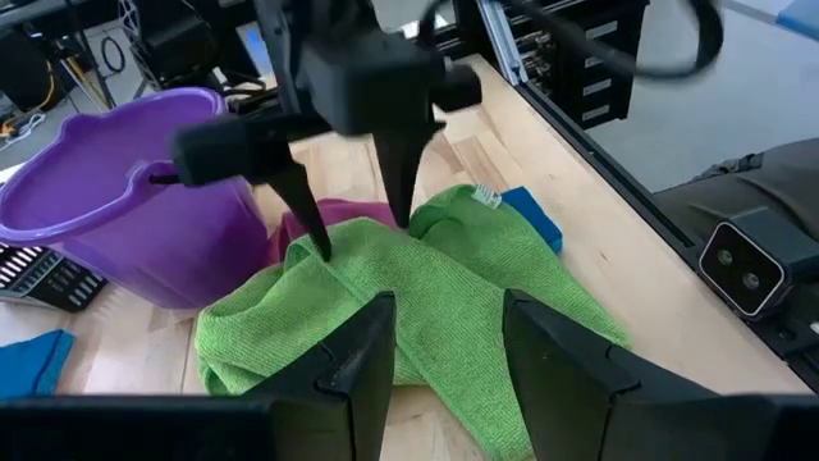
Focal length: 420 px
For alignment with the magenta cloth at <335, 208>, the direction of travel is left.
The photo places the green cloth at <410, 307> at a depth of 26.3 centimetres.
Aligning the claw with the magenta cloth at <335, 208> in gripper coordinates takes 7.8 centimetres left and 4.6 centimetres down.
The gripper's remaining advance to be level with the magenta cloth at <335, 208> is 24.9 centimetres.
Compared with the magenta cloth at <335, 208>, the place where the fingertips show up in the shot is lower.
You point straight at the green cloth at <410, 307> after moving 1.3 centimetres left and 7.8 centimetres down.
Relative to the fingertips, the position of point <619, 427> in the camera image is lower.
